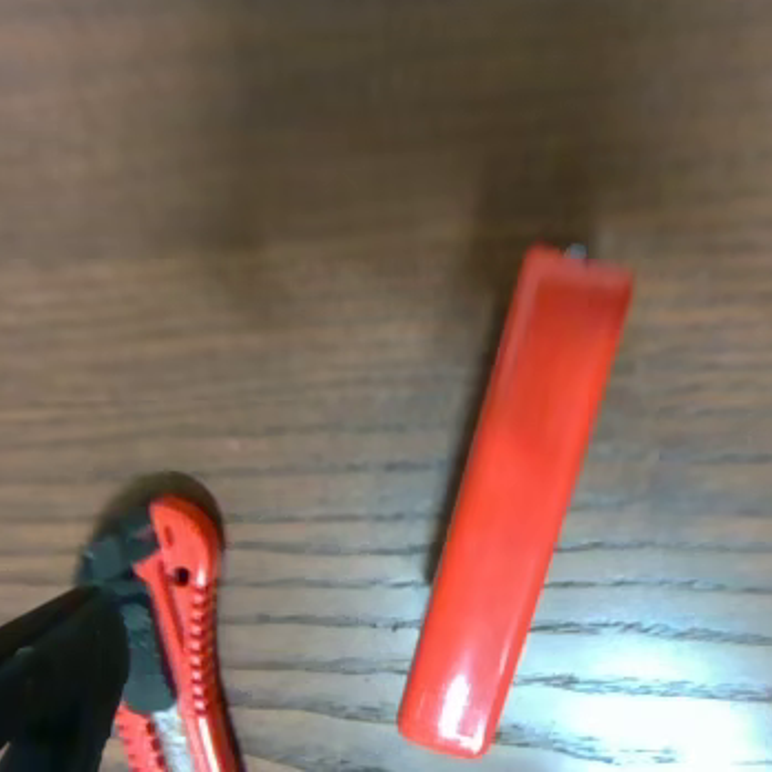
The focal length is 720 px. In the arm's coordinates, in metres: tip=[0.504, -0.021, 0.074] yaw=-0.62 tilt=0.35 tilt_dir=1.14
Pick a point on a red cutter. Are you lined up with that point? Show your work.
Red cutter: at (153, 549)
Spot straight below the gripper: (462, 523)
Offset right in the picture ≈ -0.075 m
Offset up in the picture ≈ -0.017 m
Picture right, in the arm's axes = (cos(yaw), sin(yaw)) = (cos(-0.62), sin(-0.62)) = (0.814, -0.581)
Picture up, in the arm's axes = (-sin(yaw), cos(yaw)) = (0.581, 0.814)
Move = offset right × picture right + offset up × picture up = -0.075 × (0.814, -0.581) + (-0.017) × (0.581, 0.814) = (-0.071, 0.030) m
New position = tip + move = (0.504, -0.021) + (-0.071, 0.030) = (0.433, 0.009) m
Distance to move = √((-0.071)² + 0.030²) = 0.077 m
Lined up (within 0.02 m)? 0.077 ≥ 0.02, so no
